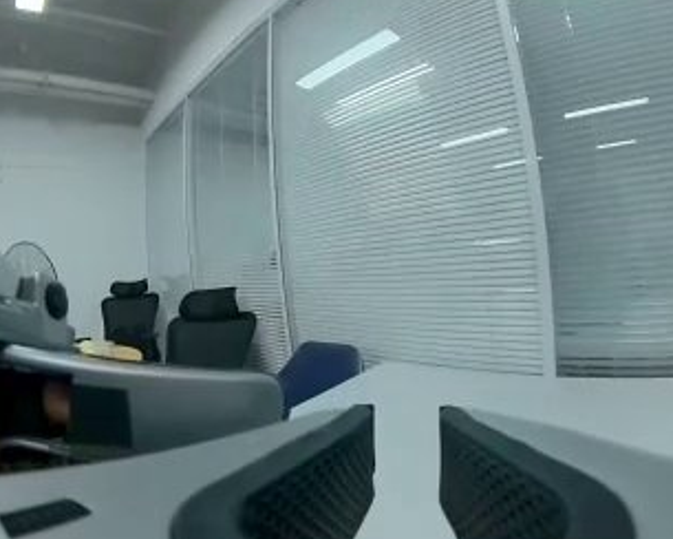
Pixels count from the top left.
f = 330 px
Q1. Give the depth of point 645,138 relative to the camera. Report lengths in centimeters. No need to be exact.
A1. 51cm

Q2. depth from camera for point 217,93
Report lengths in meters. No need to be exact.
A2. 1.96m

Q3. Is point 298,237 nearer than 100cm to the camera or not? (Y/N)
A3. N

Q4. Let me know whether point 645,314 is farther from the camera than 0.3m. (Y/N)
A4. Y

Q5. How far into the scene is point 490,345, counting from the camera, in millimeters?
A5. 854mm

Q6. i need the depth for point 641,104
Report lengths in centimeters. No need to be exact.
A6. 51cm

